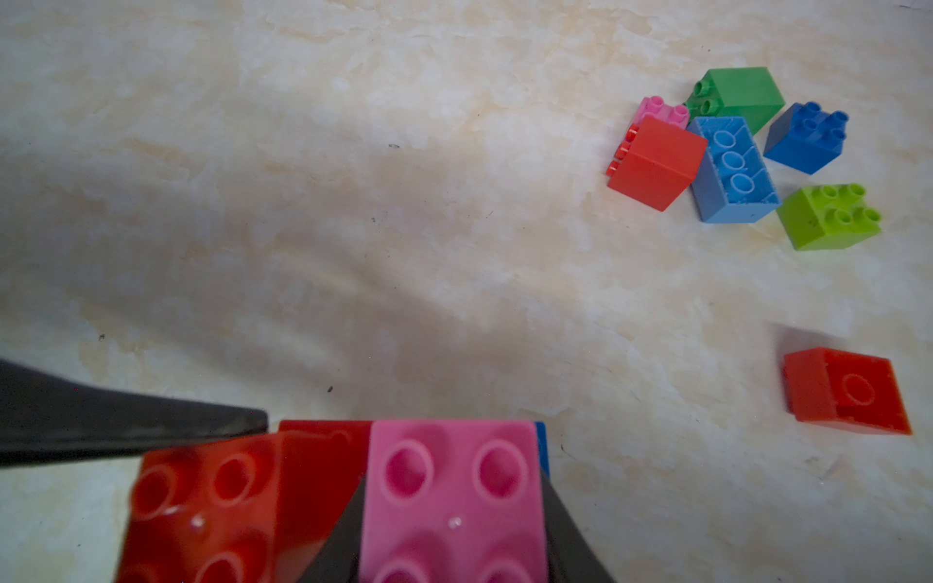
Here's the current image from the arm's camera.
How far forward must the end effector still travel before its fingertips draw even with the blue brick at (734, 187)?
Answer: 13.5 cm
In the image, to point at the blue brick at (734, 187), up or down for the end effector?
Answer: up
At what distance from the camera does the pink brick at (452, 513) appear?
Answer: 5.9 cm
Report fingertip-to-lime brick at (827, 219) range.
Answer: 24.7 cm
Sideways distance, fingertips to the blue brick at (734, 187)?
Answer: 16.5 cm to the right
